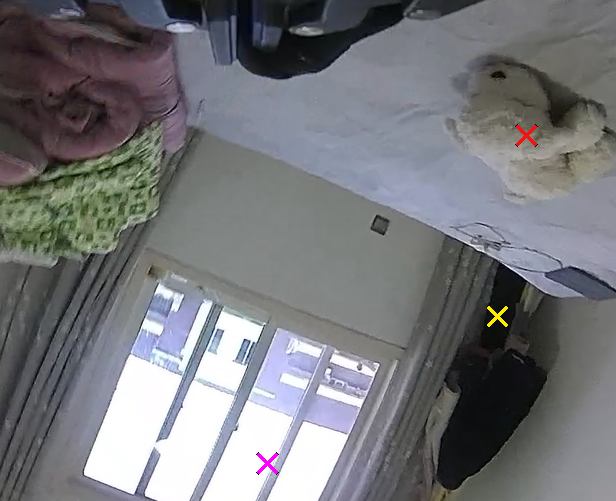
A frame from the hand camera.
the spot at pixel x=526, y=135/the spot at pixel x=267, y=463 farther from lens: the spot at pixel x=267, y=463
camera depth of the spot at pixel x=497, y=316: 2.83 m
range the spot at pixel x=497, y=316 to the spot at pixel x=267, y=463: 1.49 m
